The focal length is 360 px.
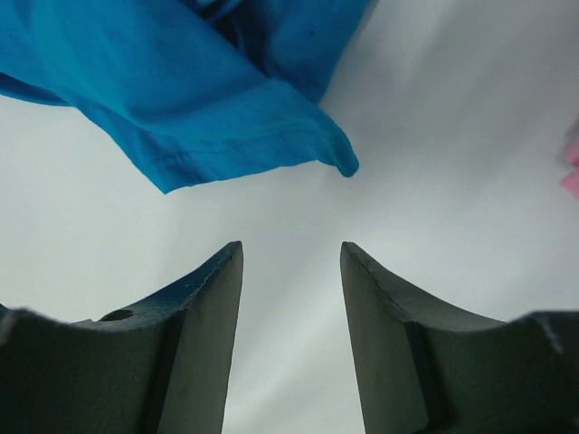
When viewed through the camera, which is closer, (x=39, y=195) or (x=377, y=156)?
(x=377, y=156)

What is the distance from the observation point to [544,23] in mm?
132

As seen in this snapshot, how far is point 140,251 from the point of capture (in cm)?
29.0

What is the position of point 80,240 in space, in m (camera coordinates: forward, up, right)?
(0.313, -0.010, -0.190)

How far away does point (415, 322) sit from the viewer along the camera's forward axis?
6.7cm

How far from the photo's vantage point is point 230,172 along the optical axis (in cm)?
21.2

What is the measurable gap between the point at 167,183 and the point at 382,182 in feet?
0.441

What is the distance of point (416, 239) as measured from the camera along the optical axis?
190mm

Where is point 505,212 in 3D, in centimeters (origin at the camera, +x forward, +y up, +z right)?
(16.8, 0.8, 10.0)

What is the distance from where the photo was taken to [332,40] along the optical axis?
0.161m

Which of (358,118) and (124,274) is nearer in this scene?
(358,118)

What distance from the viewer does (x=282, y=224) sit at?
22.2 centimetres

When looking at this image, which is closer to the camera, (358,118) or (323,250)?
(358,118)

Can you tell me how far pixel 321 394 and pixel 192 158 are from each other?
0.202m

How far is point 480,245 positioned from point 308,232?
93 mm

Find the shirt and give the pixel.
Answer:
(208, 99)

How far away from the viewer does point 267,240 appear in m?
0.233

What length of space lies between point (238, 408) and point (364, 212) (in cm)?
24.4
